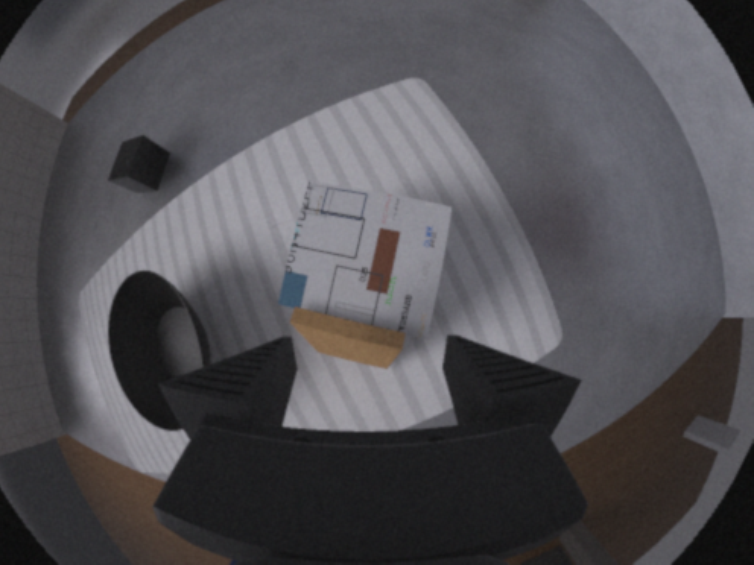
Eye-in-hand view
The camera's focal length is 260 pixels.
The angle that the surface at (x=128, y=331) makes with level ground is 57 deg.
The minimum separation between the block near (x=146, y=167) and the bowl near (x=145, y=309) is 12.6 centimetres.
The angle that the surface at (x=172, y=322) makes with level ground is 0 deg.
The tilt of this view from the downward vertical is 4 deg.
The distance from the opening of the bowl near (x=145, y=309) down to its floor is 5.3 centimetres.
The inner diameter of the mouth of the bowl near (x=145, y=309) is 15.4 centimetres.
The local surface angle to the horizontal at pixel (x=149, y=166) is 90 deg.
